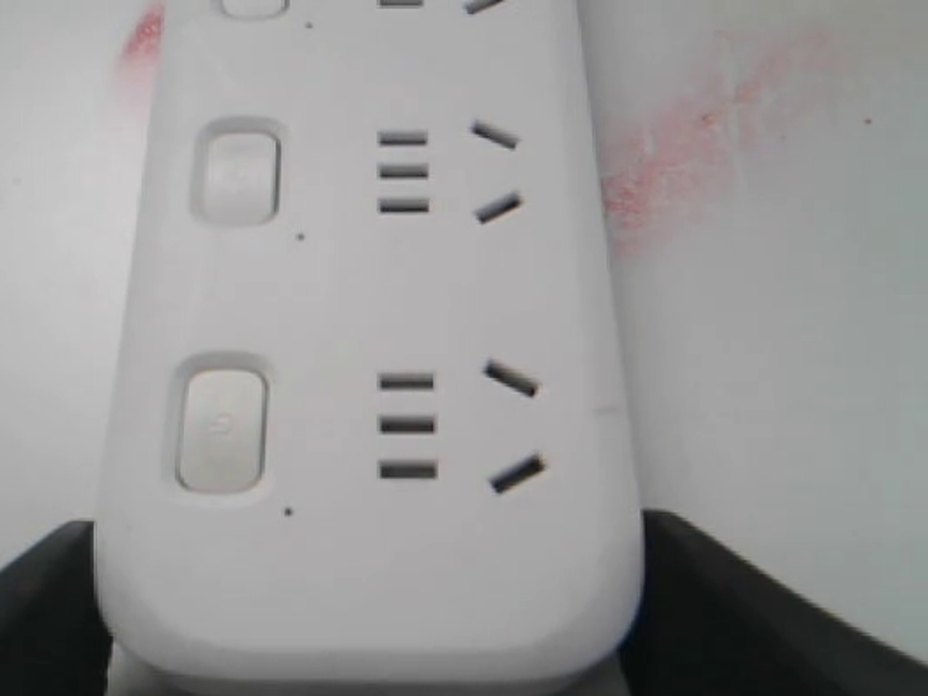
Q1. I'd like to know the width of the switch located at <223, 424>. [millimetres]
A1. 10 millimetres

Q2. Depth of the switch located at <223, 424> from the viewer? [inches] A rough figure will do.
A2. 4 inches

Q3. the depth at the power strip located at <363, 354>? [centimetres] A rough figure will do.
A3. 11 centimetres

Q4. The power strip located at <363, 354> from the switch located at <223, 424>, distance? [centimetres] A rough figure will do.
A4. 2 centimetres

